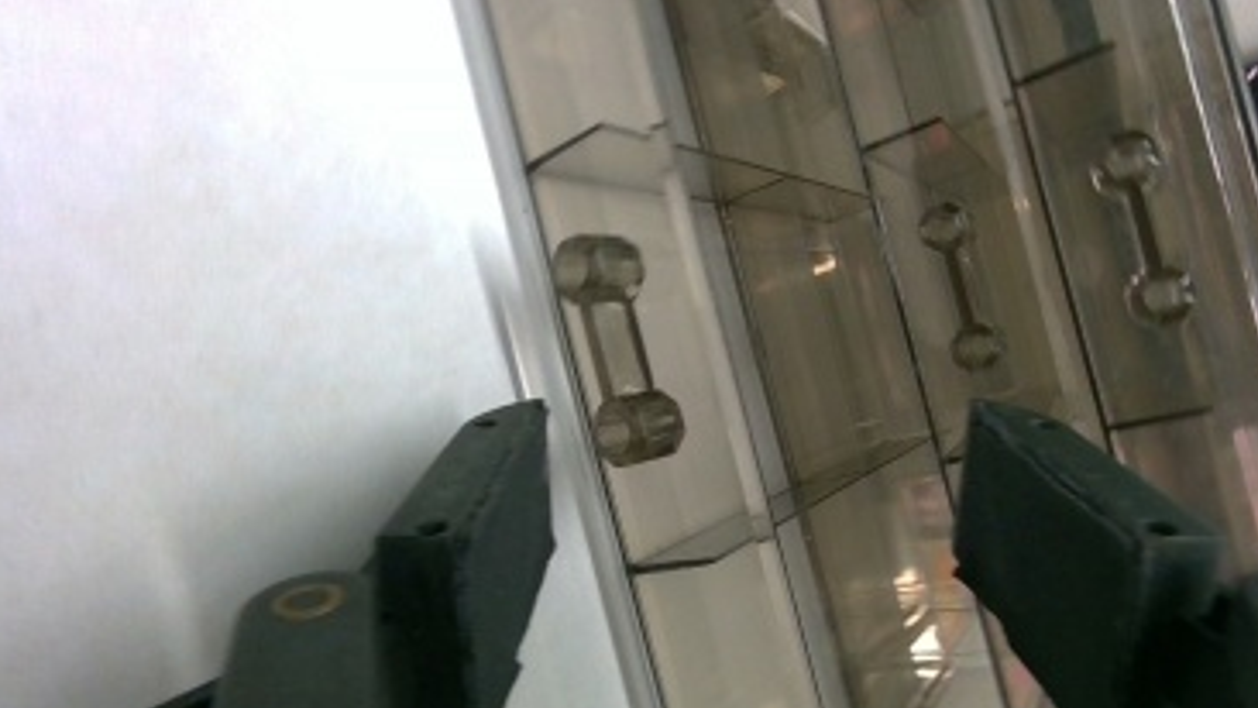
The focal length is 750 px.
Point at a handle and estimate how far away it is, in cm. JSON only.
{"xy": [637, 427], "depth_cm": 11.1}
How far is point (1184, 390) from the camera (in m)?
0.139
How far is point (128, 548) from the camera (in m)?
0.070
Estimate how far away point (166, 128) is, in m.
0.082
